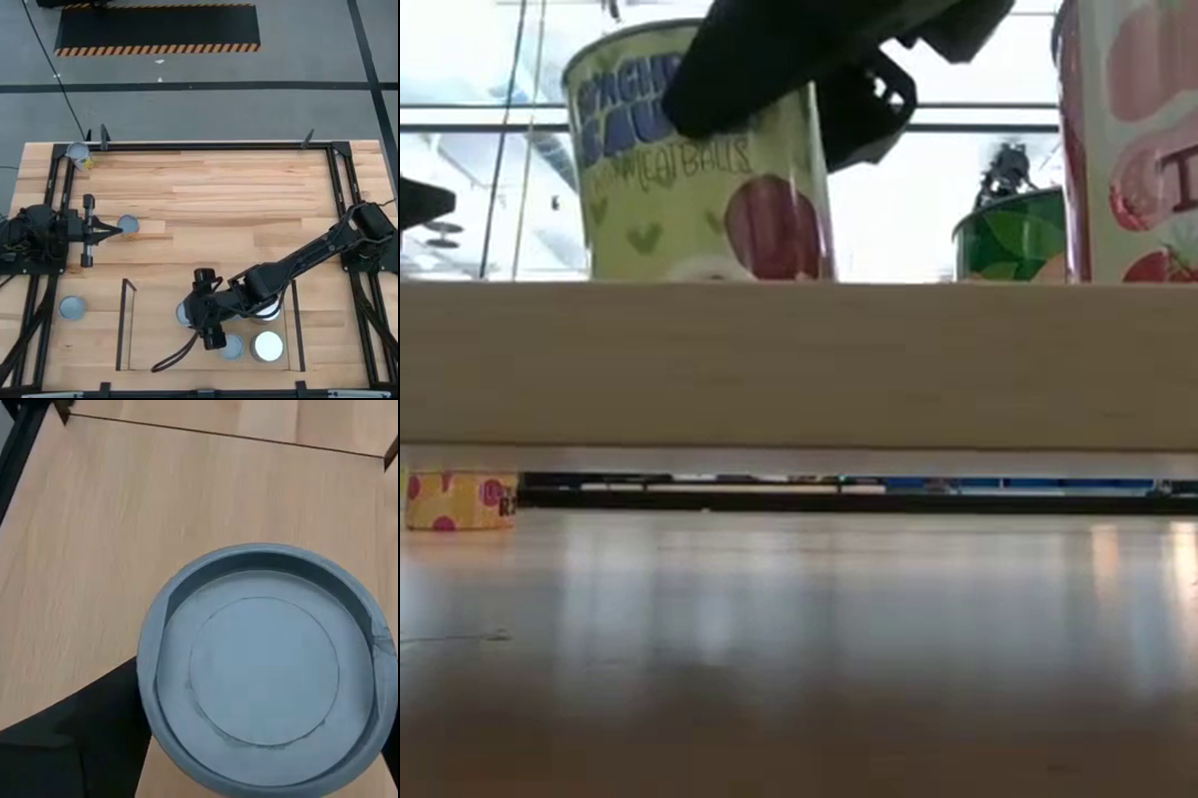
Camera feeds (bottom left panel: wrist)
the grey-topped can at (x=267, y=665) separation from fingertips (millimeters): 13
